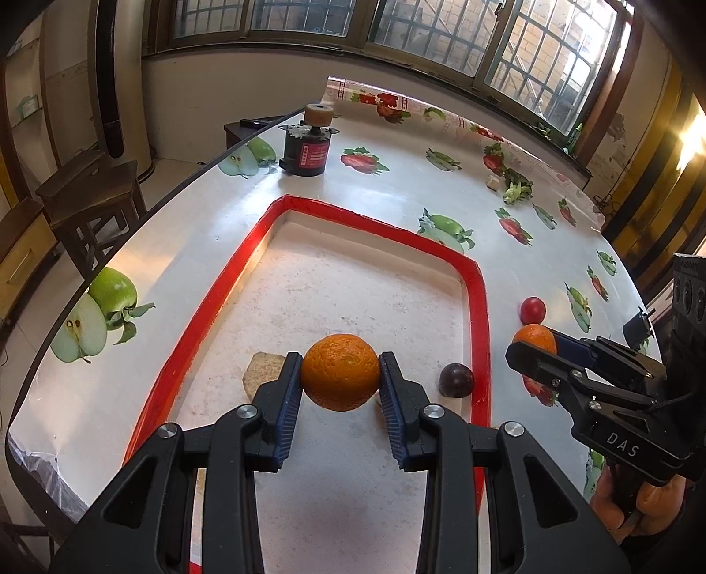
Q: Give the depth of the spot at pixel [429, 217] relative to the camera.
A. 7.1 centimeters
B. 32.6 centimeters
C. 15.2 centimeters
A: B
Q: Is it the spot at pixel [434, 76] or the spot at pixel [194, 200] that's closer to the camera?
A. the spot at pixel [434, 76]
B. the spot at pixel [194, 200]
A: B
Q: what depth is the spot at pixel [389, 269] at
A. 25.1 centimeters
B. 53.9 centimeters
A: A
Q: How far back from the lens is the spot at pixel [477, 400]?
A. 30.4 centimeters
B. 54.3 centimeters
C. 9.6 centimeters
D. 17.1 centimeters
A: D
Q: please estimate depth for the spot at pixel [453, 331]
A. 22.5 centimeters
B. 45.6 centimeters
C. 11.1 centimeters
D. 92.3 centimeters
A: A
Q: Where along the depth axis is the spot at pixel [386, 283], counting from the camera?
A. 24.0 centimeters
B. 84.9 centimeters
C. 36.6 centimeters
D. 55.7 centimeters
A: A
